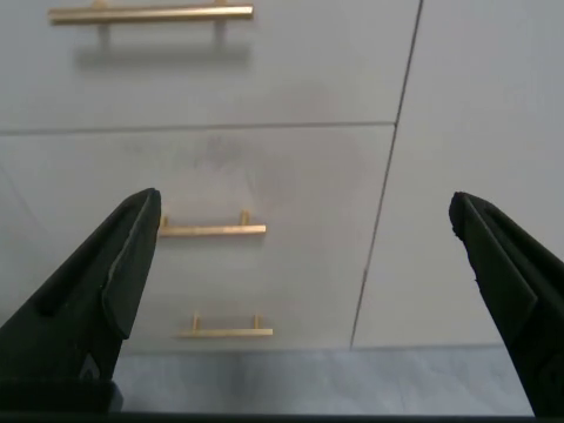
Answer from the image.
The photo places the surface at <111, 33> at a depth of 29.0 centimeters.
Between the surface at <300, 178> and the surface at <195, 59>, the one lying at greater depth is the surface at <300, 178>.
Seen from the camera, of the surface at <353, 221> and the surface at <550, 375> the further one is the surface at <353, 221>.
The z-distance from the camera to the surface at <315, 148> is 37.0 centimeters.
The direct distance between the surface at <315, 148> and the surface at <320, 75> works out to 7.3 centimeters.
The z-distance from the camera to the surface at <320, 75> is 31.9 centimeters.
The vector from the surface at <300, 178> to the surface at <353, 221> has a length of 9.2 centimeters.
